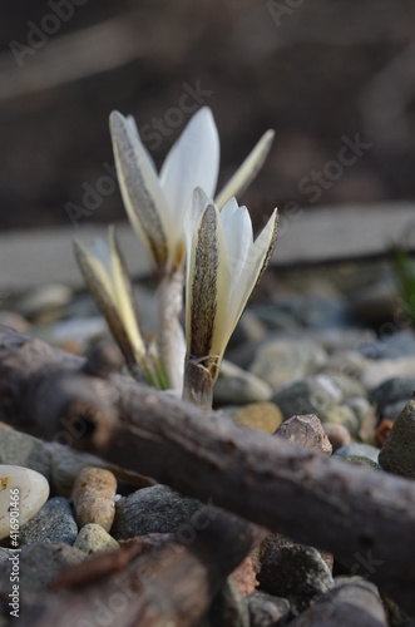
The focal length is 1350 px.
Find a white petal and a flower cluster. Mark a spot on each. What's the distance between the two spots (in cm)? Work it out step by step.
White petal: pixel (141, 189), depth ≈ 30.1 cm
Flower cluster: pixel (181, 245), depth ≈ 30.6 cm
Difference across the image ≈ 1.5 cm
Depth difference = 30.6 − 30.1 = 0.5 cm
Straight-line distance = √(difference across the image² + depth difference²) = √(1.5² + 0.5²) = 1.6 cm
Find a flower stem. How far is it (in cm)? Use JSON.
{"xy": [172, 327], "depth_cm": 30.6}
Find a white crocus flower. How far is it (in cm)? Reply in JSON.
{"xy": [172, 207], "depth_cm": 30.5}
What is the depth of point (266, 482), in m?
0.215
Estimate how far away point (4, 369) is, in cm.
21.9
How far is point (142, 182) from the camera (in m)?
0.300
